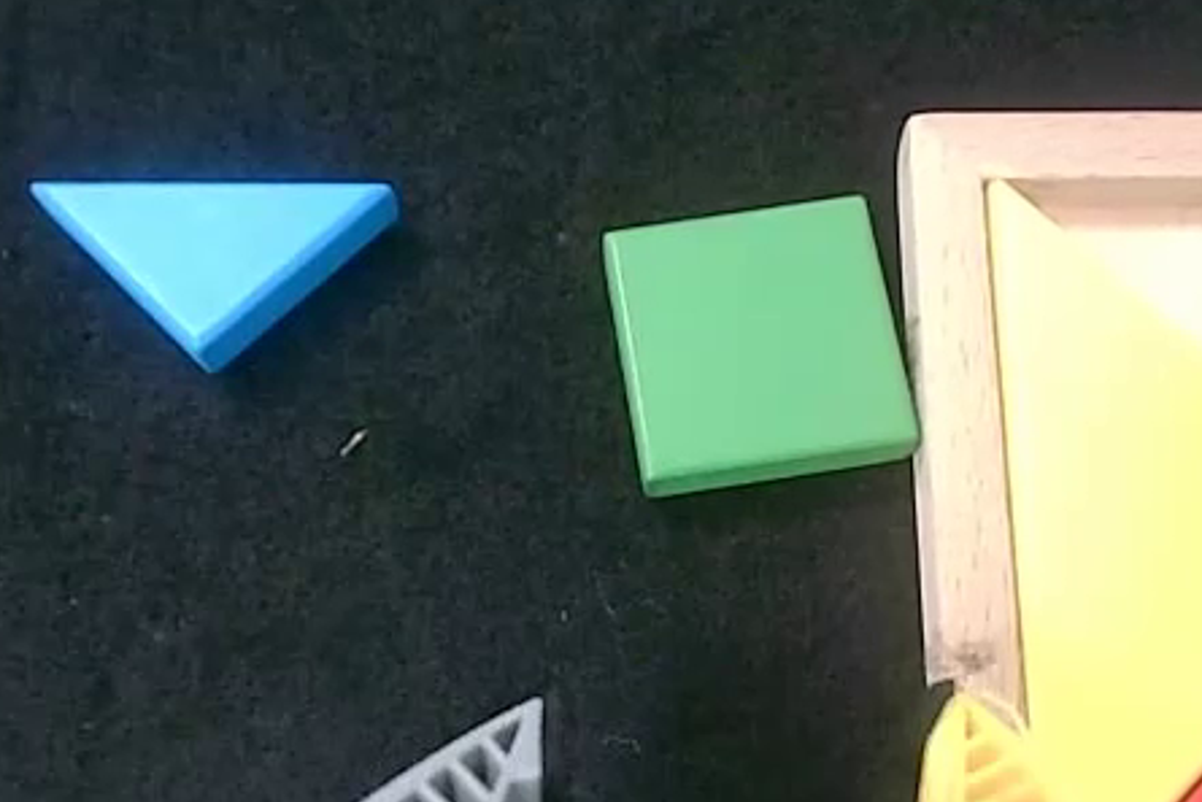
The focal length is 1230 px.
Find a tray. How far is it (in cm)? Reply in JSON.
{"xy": [949, 406], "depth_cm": 15.7}
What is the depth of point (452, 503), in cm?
15.9
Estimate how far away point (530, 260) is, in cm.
16.7
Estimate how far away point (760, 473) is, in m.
0.154
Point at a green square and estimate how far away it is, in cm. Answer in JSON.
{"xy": [760, 341], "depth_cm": 15.5}
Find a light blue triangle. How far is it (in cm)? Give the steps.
Location: (222, 249)
Edges: (214, 182), (214, 371)
Size in pixels = 371 − 182 = 189 px
Real size ≈ 2.5 cm
Depth = focal length × real size ÷ size in pixels = 1230 × 2.5 ÷ 189 = 16.3 cm
